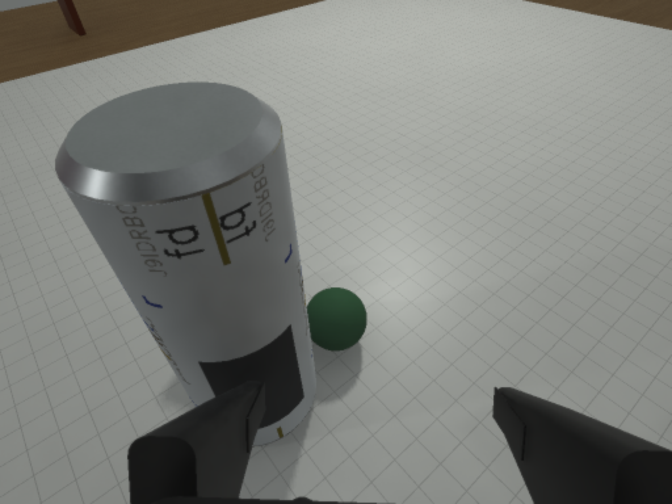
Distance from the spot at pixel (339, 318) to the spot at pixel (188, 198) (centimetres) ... 11.4 cm
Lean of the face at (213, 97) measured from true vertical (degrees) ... 90°
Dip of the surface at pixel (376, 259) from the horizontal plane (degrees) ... 0°
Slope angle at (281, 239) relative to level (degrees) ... 90°
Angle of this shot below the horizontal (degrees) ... 44°
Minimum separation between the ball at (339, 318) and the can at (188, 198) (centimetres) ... 0.4 cm
